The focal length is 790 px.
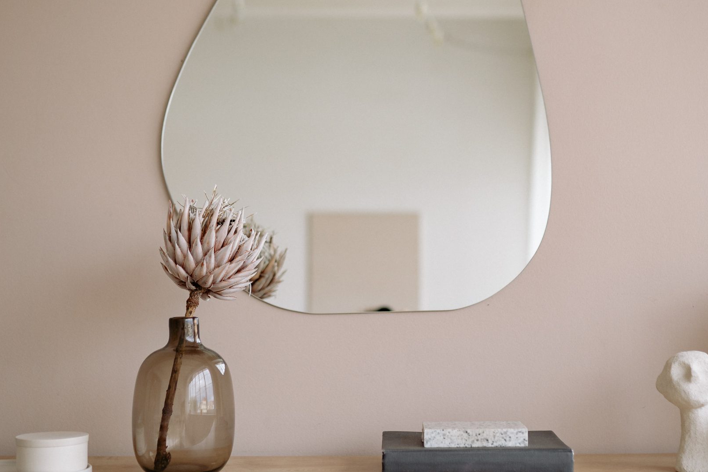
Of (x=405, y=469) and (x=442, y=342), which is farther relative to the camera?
(x=442, y=342)

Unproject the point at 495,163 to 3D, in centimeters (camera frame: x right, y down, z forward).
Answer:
(31, -16, 169)

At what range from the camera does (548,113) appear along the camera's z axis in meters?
1.69

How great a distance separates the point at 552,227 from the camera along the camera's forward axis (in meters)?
1.68

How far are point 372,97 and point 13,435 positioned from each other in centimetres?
104

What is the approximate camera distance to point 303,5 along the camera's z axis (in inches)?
67.2

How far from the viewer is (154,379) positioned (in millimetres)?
1430

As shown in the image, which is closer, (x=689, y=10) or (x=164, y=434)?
(x=164, y=434)

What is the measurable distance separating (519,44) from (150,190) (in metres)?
0.87

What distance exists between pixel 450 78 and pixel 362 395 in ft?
2.33

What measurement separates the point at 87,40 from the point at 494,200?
0.96 metres

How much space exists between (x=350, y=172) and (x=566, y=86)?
51 cm

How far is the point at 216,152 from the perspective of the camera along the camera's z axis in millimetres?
1717

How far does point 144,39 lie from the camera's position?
5.69 feet

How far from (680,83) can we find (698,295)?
0.46 m

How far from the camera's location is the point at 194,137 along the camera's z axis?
1.72m

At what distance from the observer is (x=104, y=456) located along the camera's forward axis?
1.70m

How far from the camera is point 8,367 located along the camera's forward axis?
1732mm

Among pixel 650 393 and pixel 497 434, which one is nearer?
pixel 497 434

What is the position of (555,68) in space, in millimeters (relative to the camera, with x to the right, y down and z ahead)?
(444, -368, 1692)

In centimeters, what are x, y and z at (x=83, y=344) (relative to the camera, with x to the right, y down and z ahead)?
(-57, 23, 172)
